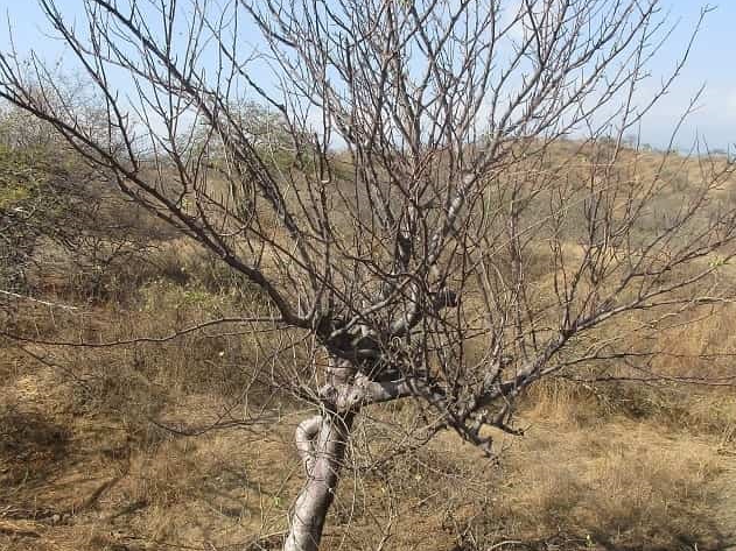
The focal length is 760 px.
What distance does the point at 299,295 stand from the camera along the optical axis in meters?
3.53

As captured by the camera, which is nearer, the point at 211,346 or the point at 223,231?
the point at 223,231

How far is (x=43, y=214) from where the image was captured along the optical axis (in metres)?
8.93

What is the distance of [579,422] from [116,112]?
6.97 meters

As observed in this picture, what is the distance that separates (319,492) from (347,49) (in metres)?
2.39

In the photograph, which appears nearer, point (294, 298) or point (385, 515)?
point (294, 298)

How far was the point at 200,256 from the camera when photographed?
445 inches

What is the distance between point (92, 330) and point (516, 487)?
5.27 meters

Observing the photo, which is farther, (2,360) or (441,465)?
(2,360)

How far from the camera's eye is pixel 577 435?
7939mm

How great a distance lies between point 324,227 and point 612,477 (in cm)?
469

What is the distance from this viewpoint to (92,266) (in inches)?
364

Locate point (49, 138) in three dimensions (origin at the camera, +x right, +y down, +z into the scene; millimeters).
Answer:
(-3875, -1672, 9400)

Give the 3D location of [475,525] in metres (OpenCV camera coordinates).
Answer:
(0.79, 1.84, 5.48)

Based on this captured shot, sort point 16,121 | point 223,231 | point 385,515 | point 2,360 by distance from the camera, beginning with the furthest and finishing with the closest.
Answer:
1. point 16,121
2. point 2,360
3. point 385,515
4. point 223,231

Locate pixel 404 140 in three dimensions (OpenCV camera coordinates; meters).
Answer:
(0.16, -0.61, 3.43)

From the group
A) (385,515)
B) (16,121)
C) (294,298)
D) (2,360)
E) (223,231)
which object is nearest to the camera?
(223,231)

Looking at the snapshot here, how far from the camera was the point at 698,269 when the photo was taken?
8289mm

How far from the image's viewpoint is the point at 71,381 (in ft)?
25.5

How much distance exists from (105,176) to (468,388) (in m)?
2.00

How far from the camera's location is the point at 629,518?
234 inches

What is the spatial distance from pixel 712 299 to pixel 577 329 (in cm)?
63

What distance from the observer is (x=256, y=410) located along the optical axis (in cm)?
814
